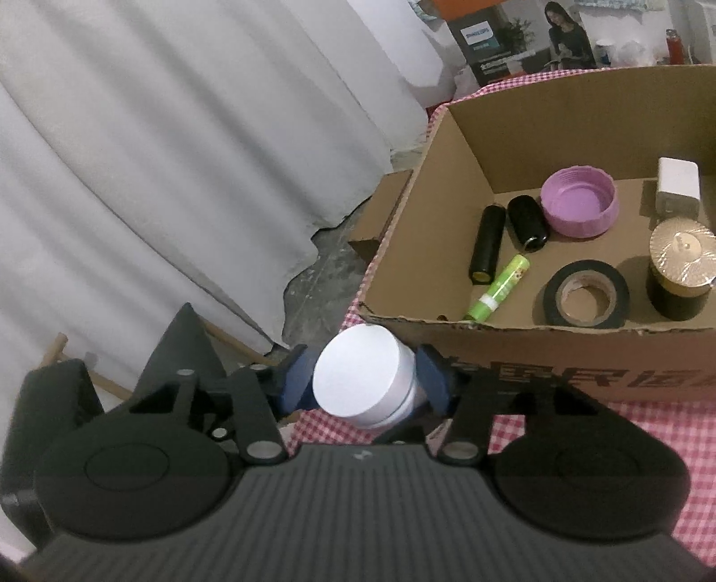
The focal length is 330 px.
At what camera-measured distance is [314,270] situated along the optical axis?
139.2 centimetres

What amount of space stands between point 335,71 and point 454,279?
1.45 meters

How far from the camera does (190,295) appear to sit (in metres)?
1.07

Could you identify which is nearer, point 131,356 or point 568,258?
point 568,258

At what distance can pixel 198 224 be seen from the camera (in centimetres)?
107.6

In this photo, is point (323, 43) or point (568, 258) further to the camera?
point (323, 43)

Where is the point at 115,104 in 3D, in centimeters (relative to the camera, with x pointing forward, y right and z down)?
(78.8, -84.1, -59.0)

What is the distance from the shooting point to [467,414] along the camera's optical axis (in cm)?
7.0

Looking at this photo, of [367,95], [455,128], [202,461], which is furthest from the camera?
[367,95]

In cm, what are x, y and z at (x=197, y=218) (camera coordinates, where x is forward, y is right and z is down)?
(107.2, -59.0, -21.4)

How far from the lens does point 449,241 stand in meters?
0.26

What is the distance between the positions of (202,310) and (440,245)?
1.07 meters

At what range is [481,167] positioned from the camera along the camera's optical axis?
321mm

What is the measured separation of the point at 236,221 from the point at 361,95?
836mm

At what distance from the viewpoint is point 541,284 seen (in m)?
0.25

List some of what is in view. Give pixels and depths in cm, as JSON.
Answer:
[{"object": "open brown cardboard box", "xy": [448, 334], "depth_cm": 14.5}]

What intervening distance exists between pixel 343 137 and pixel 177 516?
1.48 m

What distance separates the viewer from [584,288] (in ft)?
0.72
